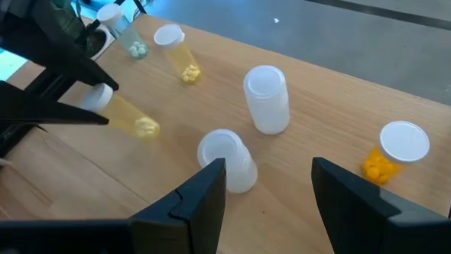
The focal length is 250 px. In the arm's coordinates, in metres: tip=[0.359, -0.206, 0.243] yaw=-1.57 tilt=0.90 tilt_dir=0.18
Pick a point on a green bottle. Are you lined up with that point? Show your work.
Green bottle: pixel (125, 33)
Spot straight below the gripper: (291, 211)
Gap right in the picture ≈ -0.167 m
Gap up in the picture ≈ 0.189 m
Picture right, in the arm's axes = (cos(yaw), sin(yaw)) = (cos(-1.57), sin(-1.57)) = (0.001, -1.000)
Picture up, in the arm's axes = (-sin(yaw), cos(yaw)) = (1.000, 0.001)
Move = gap right × picture right + gap up × picture up = -0.167 × (0.001, -1.000) + 0.189 × (1.000, 0.001) = (0.189, 0.167) m
Goal = tip + move = (0.359, -0.206) + (0.189, 0.167) = (0.548, -0.039) m
Distance to move = √(0.189² + 0.167²) = 0.252 m
Lined up (within 0.02 m)? 0.252 ≥ 0.02, so no
